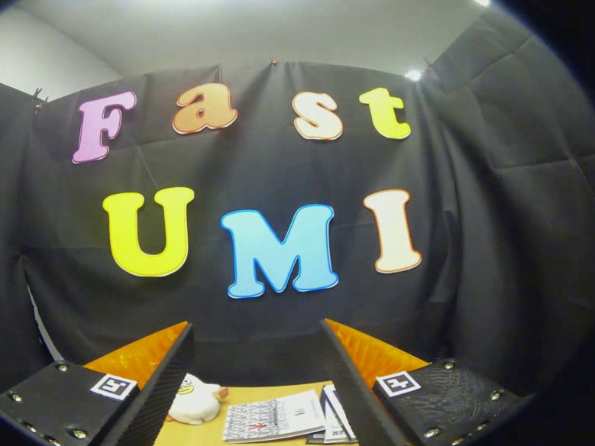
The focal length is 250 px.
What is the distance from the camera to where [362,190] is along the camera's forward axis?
0.801 m

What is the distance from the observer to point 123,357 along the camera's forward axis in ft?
0.253

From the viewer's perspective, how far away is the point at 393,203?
0.796 meters

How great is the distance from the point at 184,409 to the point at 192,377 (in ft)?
0.370

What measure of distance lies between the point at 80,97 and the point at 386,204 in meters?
1.452

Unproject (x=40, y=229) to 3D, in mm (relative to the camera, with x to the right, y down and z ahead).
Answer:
(-1043, 24, 623)

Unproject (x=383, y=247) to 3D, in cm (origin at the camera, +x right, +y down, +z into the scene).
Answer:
(28.2, 8.7, 77.9)

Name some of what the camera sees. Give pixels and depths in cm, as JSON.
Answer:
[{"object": "white toy", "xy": [196, 402], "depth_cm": 41.4}]

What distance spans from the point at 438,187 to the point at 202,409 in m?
1.056

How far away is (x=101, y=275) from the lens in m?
0.663

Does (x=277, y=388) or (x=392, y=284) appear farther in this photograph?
(x=392, y=284)

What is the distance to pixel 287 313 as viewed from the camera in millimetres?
741

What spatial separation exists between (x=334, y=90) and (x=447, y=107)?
44.5 cm

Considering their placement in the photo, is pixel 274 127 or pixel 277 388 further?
pixel 274 127

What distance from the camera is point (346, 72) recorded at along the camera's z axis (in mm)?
856

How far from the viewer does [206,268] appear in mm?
727

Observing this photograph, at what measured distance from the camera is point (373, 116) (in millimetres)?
840
